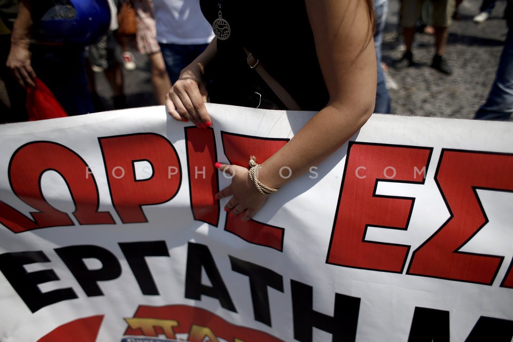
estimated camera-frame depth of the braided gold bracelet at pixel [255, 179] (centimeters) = 85.1
